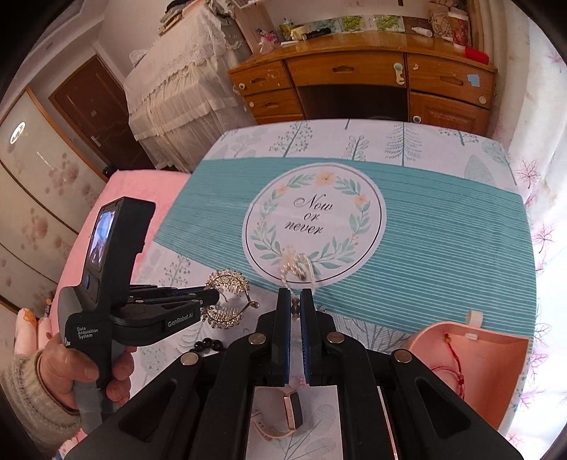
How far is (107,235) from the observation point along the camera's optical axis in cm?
10.1

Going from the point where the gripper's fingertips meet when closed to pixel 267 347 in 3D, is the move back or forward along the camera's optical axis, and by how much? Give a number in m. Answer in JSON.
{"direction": "back", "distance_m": 0.053}

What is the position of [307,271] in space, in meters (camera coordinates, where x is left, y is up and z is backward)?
(-0.017, -0.034, -0.255)

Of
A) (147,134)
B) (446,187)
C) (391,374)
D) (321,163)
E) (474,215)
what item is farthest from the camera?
(147,134)

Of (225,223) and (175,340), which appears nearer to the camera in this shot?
(175,340)

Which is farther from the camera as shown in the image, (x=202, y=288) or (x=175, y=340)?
(x=175, y=340)

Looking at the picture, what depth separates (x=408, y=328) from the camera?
189 millimetres

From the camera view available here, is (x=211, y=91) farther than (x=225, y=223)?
Yes

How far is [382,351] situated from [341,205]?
0.191 meters

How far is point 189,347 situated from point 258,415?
13.8 centimetres

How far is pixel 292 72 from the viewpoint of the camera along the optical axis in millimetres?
732

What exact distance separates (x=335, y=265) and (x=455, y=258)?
0.148 m

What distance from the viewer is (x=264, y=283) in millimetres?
270

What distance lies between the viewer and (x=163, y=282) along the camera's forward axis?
0.334 m

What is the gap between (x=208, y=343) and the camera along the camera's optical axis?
242mm

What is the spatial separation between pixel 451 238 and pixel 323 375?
9.43 inches

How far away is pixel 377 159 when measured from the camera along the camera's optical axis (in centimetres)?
30.6

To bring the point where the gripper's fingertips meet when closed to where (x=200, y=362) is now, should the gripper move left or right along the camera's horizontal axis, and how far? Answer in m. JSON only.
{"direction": "left", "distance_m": 0.033}

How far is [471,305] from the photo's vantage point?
17.0 cm

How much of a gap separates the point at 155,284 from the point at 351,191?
14.62 inches

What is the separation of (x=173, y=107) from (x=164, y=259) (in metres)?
1.283

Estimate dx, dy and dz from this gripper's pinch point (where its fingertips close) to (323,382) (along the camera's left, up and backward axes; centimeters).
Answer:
(-1.1, -1.6, 6.0)

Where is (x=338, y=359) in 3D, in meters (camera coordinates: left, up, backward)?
(-0.017, -0.043, -0.071)

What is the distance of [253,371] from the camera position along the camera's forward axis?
67 mm

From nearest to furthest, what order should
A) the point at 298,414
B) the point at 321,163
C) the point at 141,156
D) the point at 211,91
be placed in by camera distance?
1. the point at 298,414
2. the point at 321,163
3. the point at 211,91
4. the point at 141,156

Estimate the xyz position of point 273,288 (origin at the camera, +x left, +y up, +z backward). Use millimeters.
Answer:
(23, -56, -262)

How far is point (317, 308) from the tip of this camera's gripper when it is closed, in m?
0.111
